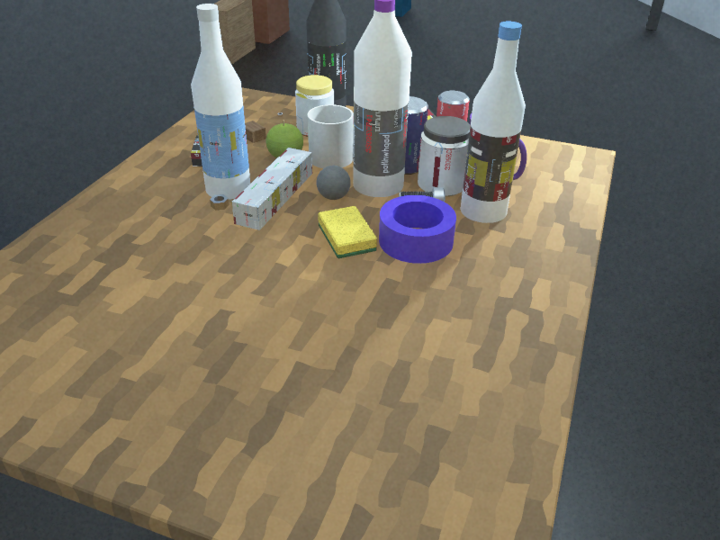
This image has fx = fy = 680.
Q: The bottle at <494, 134> from the mug at <330, 136>, distance?
A) 62.5 centimetres B) 31.2 centimetres
A: B
Q: closer to camera: the mug at <330, 136> or the bottle at <494, 134>?
A) the bottle B) the mug
A: A
Q: How far away from the viewer does the spot at pixel <437, 164> sit?
A) 191.2 centimetres B) 64.8 centimetres C) 37.8 centimetres D) 111.3 centimetres
A: D
Q: If you measured straight from the spot at pixel <520, 145> to the spot at pixel <481, 238> with a ruler, what would you get?
A) 17.7 centimetres B) 34.5 centimetres
A: A
Q: Can you tell me which is farther away, the spot at pixel <125, 386> or the spot at pixel <334, 163>?
A) the spot at pixel <334, 163> B) the spot at pixel <125, 386>
A: A
Q: What distance is the spot at pixel <326, 124> from the camera at?
A) 117.3 centimetres B) 218.4 centimetres
A: A
Q: Give me the depth of the spot at pixel <234, 168>.
A) 164.5 centimetres B) 110.9 centimetres C) 244.2 centimetres
A: B
Q: Compute the depth of the spot at pixel <481, 238> in camera coordinates.
A) 105.8 centimetres B) 27.4 centimetres C) 14.0 centimetres D) 53.9 centimetres
A: A
